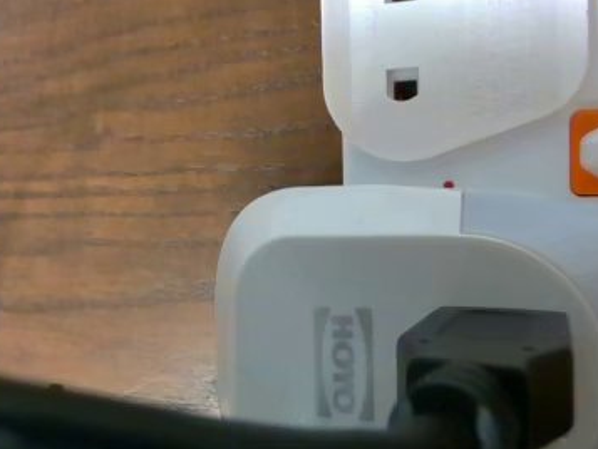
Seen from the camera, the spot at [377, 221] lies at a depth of 7.7 cm.
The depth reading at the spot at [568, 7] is 9.2 cm.
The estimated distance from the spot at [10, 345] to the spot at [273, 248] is 13.2 cm.
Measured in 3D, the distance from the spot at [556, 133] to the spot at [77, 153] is 13.0 cm.
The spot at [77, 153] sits 16.2 cm from the camera.
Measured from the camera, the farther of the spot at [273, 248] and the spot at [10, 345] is the spot at [10, 345].
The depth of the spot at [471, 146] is 10.0 cm.
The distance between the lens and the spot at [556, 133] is 9.6 cm.
